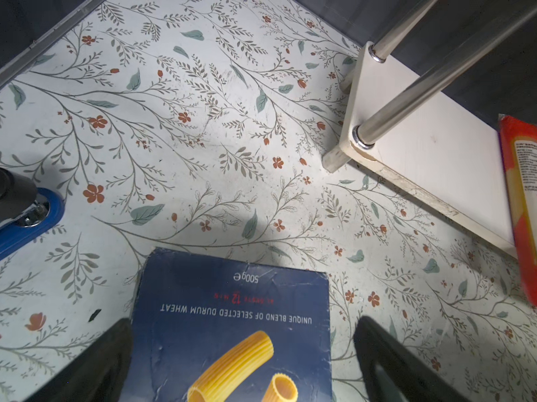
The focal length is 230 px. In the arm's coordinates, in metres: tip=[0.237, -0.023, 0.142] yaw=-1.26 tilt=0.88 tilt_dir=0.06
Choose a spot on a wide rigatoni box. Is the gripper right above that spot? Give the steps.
Wide rigatoni box: at (231, 321)
Going straight down, the gripper lands at: (213, 319)
Gap right in the image ≈ 0.012 m
Gap up in the image ≈ -0.002 m
Image right, in the arm's axes = (cos(yaw), sin(yaw)) = (cos(-1.26), sin(-1.26)) = (0.306, -0.952)
Image up, in the arm's axes = (-sin(yaw), cos(yaw)) = (0.952, 0.306)
Move = gap right × image right + gap up × image up = 0.012 × (0.306, -0.952) + (-0.002) × (0.952, 0.306) = (0.002, -0.012) m
Goal = tip + move = (0.237, -0.023) + (0.002, -0.012) = (0.239, -0.035) m
Distance to move = √(0.002² + (-0.012)²) = 0.012 m
Lined up (within 0.02 m)? 0.012 < 0.02, so yes
